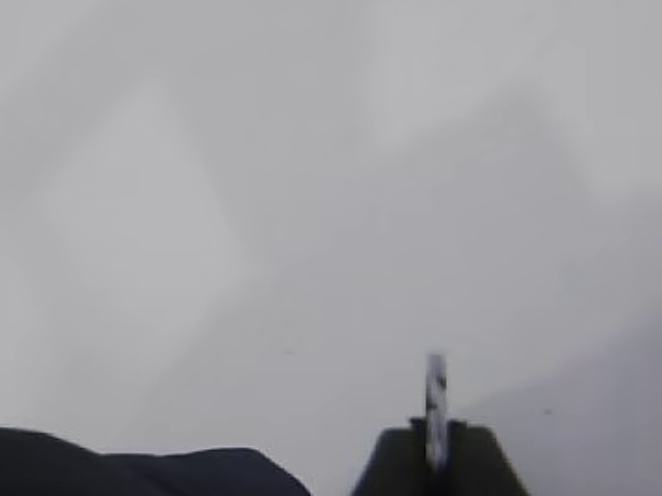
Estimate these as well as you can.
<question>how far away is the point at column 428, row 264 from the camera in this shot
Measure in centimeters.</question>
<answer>approx. 32.7 centimetres</answer>
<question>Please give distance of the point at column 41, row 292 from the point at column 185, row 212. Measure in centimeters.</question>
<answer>approx. 8.4 centimetres</answer>
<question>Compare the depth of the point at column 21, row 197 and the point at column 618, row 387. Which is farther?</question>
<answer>the point at column 21, row 197</answer>
